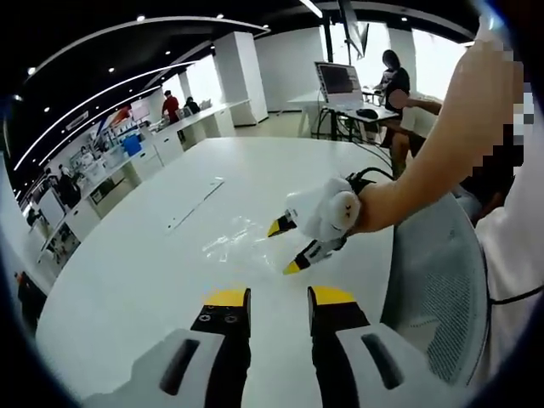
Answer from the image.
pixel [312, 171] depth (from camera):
610 millimetres
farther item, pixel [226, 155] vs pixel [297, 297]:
Pixel [226, 155]
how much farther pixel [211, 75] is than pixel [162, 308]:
3752 millimetres
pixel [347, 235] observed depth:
231 millimetres
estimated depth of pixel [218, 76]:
3927 millimetres
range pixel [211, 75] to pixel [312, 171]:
5427 millimetres
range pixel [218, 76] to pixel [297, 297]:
5497 millimetres
